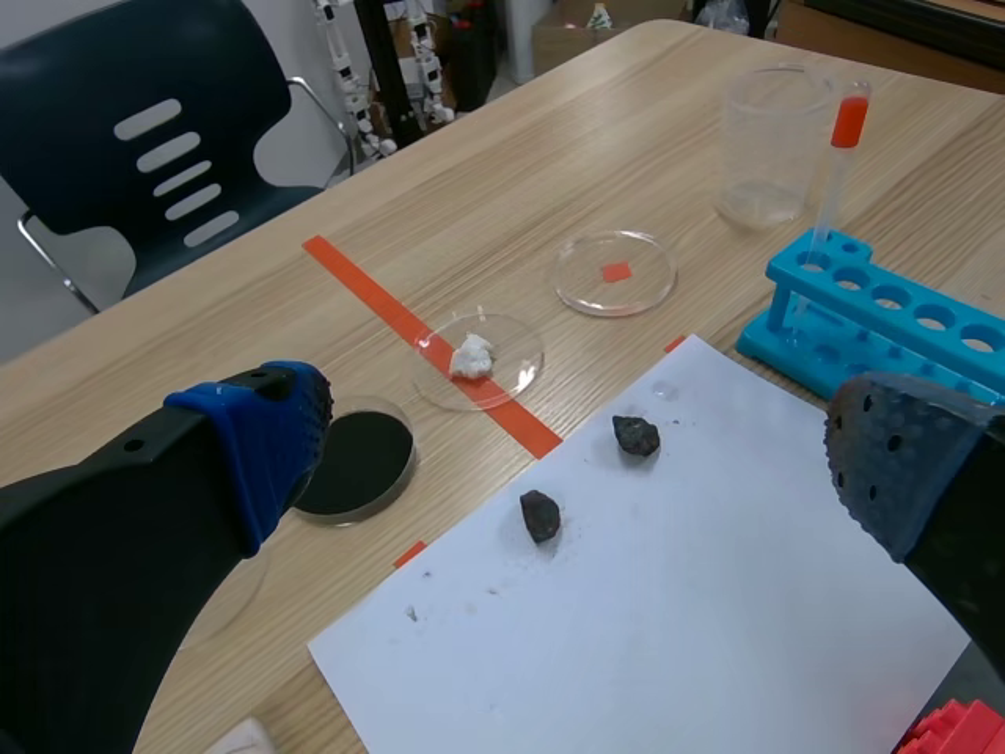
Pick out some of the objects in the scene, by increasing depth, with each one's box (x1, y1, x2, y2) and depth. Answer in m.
test tube: [791, 82, 872, 346], 0.279 m
white paper sheet: [309, 338, 967, 754], 0.314 m
black rock: [520, 490, 561, 544], 0.329 m
black rock: [612, 416, 660, 457], 0.353 m
petri dish with black powder: [294, 397, 418, 525], 0.382 m
blue test tube rack: [736, 231, 1005, 404], 0.389 m
white lump: [449, 333, 493, 380], 0.416 m
clear plastic beaker: [718, 64, 835, 228], 0.421 m
clear petri dish: [413, 311, 543, 412], 0.433 m
clear petri dish: [554, 231, 677, 317], 0.470 m
cardboard box: [776, 0, 1005, 94], 0.912 m
dark blue chair: [0, 0, 353, 313], 0.990 m

